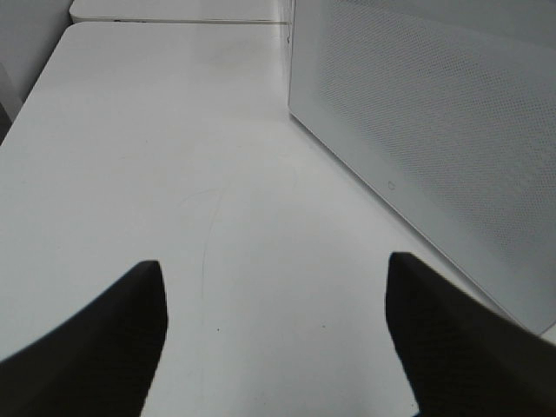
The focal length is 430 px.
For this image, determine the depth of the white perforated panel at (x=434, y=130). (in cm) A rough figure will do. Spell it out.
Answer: Thirty-five centimetres.
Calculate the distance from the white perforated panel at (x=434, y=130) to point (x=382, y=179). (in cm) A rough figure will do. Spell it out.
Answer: Ten centimetres.
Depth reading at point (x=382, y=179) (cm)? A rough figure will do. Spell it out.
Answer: Forty-four centimetres.
